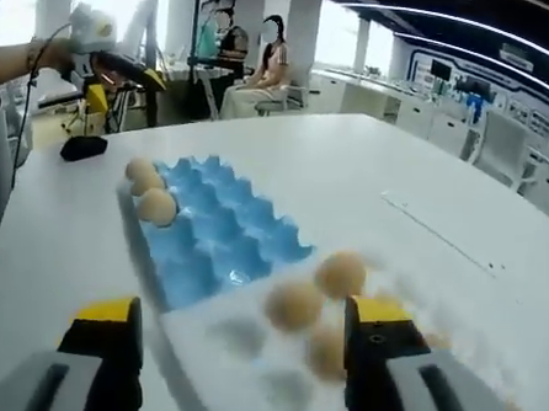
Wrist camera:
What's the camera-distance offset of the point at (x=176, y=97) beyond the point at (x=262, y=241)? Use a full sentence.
The difference in camera distance, the point at (x=176, y=97) minus the point at (x=262, y=241), is 5.6 ft.
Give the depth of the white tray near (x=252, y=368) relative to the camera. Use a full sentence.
From the look of it, the white tray near (x=252, y=368) is 0.5 ft from the camera.
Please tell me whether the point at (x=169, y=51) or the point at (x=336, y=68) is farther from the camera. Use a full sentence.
Comparing the point at (x=336, y=68) and the point at (x=169, y=51), the more distant object is the point at (x=336, y=68).
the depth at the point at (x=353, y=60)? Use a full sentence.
The distance from the camera to the point at (x=353, y=60) is 18.1 ft.
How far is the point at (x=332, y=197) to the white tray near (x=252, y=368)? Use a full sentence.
The point at (x=332, y=197) and the white tray near (x=252, y=368) are 1.0 ft apart.
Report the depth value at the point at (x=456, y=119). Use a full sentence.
From the look of it, the point at (x=456, y=119) is 6.3 ft from the camera.
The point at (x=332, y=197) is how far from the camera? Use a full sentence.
Seen from the camera, the point at (x=332, y=197) lies at a depth of 1.3 ft.
